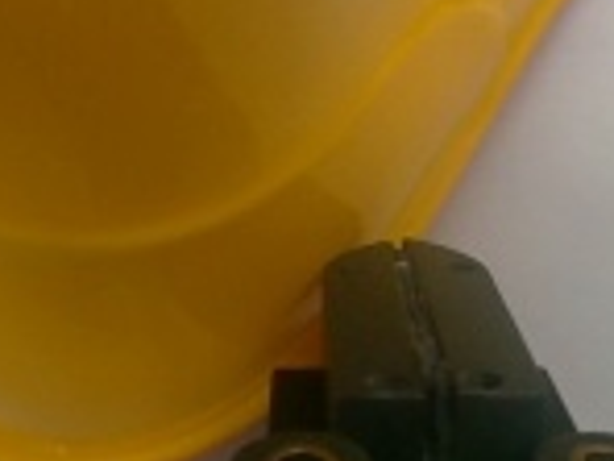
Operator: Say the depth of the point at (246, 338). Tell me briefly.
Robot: Roughly 0.100 m.
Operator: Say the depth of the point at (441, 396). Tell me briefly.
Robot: Roughly 0.075 m.
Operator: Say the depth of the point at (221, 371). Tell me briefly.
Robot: Roughly 0.100 m.
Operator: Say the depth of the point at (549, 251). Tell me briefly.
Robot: Roughly 0.132 m.
